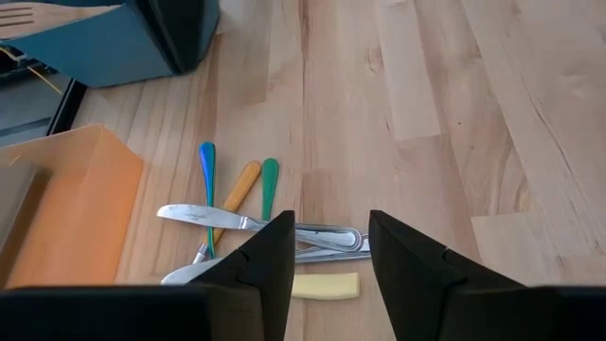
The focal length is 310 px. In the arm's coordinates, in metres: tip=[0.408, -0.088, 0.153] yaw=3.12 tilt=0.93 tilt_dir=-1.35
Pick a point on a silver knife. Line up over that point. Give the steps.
Silver knife: at (337, 238)
Going straight down, the gripper lands at: (380, 297)
Error right in the picture: about -0.029 m
Error up in the picture: about 0.047 m
Picture right, in the arm's axes = (cos(yaw), sin(yaw)) = (cos(3.12), sin(3.12)) = (-1.000, 0.022)
Picture up, in the arm's axes = (-sin(yaw), cos(yaw)) = (-0.022, -1.000)
Move = error right * picture right + error up * picture up = -0.029 * (-1.000, 0.022) + 0.047 * (-0.022, -1.000) = (0.028, -0.048) m
New position = tip + move = (0.408, -0.088) + (0.028, -0.048) = (0.436, -0.136) m
Distance to move = sqrt(0.028^2 + (-0.048)^2) = 0.056 m
Lined up before moving (within 0.02 m)? 0.056 >= 0.02, so no
